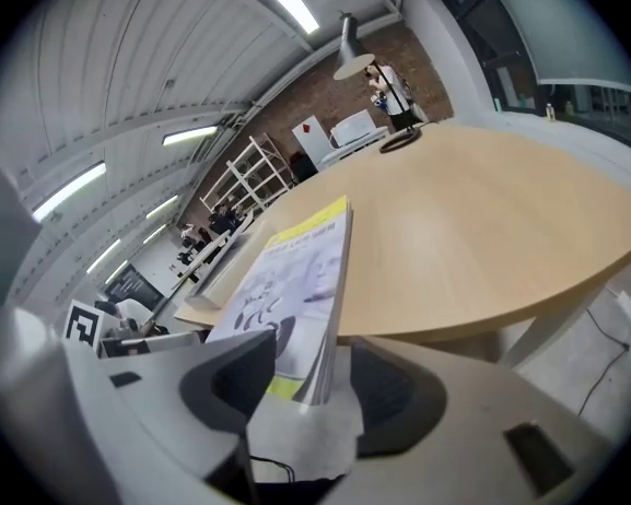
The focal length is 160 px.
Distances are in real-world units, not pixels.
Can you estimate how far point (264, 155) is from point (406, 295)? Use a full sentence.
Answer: The direct distance between point (406, 295) and point (264, 155) works out to 392.6cm.
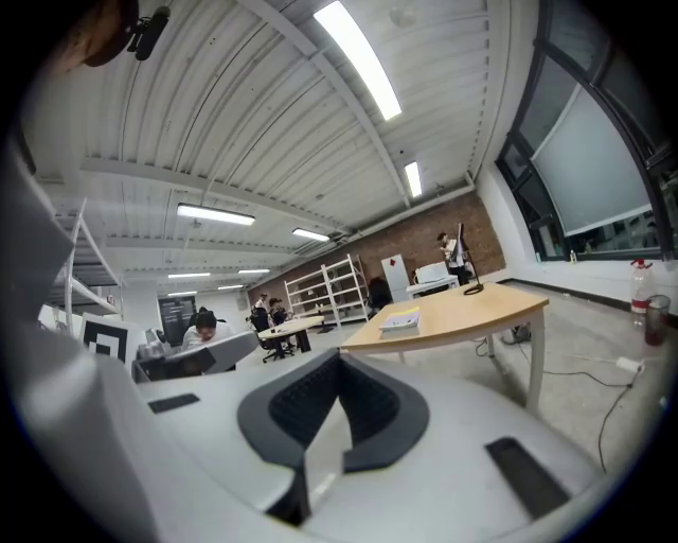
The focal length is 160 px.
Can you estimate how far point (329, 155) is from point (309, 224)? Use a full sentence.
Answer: The direct distance between point (309, 224) and point (329, 155) works out to 217.8cm.
